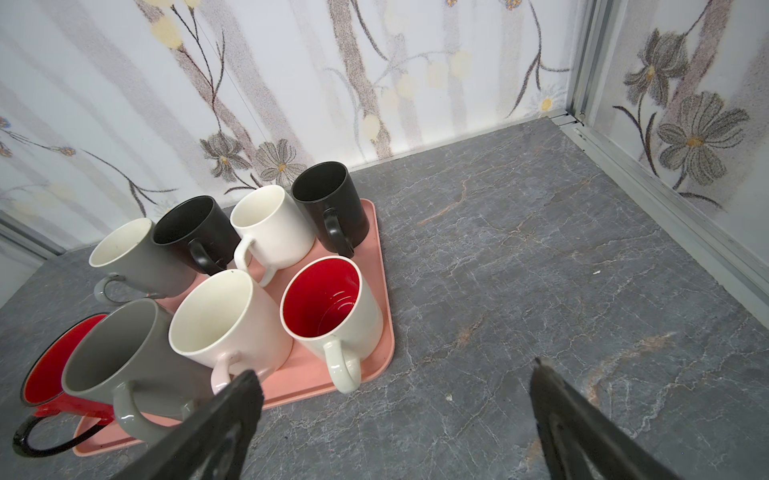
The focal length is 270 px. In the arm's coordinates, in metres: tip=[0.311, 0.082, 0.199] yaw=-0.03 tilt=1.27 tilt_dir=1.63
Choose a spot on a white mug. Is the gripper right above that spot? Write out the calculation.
White mug: pixel (270, 225)
Spot straight below the gripper: (455, 462)
Gap right in the picture ≈ -0.194 m
Gap up in the picture ≈ 0.226 m
Picture right, in the arm's axes = (cos(yaw), sin(yaw)) = (cos(-0.03), sin(-0.03)) = (1.000, -0.030)
Picture up, in the arm's axes = (-sin(yaw), cos(yaw)) = (0.030, 1.000)
Move = gap right × picture right + gap up × picture up = -0.194 × (1.000, -0.030) + 0.226 × (0.030, 1.000) = (-0.187, 0.232) m
New position = tip + move = (0.311, 0.082) + (-0.187, 0.232) = (0.124, 0.314) m
Distance to move = √((-0.187)² + 0.232²) = 0.298 m
Lined up (within 0.02 m)? 0.298 ≥ 0.02, so no
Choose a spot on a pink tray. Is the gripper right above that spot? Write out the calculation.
Pink tray: pixel (300, 381)
Spot straight below the gripper: (455, 462)
Gap right in the picture ≈ -0.156 m
Gap up in the picture ≈ 0.070 m
Picture right, in the arm's axes = (cos(yaw), sin(yaw)) = (cos(-0.03), sin(-0.03)) = (1.000, -0.030)
Picture up, in the arm's axes = (-sin(yaw), cos(yaw)) = (0.030, 1.000)
Move = gap right × picture right + gap up × picture up = -0.156 × (1.000, -0.030) + 0.070 × (0.030, 1.000) = (-0.154, 0.075) m
New position = tip + move = (0.311, 0.082) + (-0.154, 0.075) = (0.157, 0.157) m
Distance to move = √((-0.154)² + 0.075²) = 0.171 m
Lined up (within 0.02 m)? 0.171 ≥ 0.02, so no
